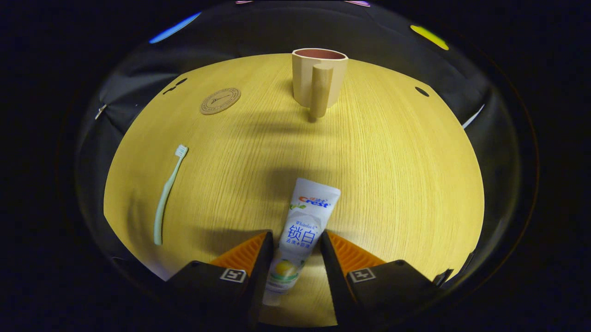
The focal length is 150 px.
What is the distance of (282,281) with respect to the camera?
0.328 ft

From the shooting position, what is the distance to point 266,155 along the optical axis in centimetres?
18.0

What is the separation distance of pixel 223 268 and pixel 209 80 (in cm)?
47.4

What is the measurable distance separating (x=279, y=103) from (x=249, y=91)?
0.08 meters

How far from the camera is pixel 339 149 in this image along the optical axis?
0.595 ft

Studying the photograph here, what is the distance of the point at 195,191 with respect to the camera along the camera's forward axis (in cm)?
16.1

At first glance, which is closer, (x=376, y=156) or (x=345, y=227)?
(x=345, y=227)

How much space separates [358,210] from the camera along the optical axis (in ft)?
0.49

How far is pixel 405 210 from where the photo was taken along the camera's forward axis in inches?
5.64

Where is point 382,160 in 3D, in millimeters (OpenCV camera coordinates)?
(117, -15, 174)

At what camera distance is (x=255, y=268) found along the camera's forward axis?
75 mm

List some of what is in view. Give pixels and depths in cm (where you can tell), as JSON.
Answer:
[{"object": "toothpaste", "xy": [302, 226], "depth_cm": 12.8}, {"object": "cup", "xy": [318, 78], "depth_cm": 12.3}, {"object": "desktop", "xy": [392, 175], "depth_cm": 16.4}, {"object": "toothbrush", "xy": [162, 204]}, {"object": "coaster", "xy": [220, 100], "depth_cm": 23.6}]

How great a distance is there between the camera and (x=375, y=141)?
18.6cm

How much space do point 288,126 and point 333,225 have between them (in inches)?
6.12

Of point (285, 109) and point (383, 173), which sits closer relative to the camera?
point (383, 173)

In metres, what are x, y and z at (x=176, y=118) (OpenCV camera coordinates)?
(-0.265, -0.129, 0.229)

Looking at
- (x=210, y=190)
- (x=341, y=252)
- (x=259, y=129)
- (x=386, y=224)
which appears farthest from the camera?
(x=259, y=129)

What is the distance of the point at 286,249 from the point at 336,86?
0.24 meters
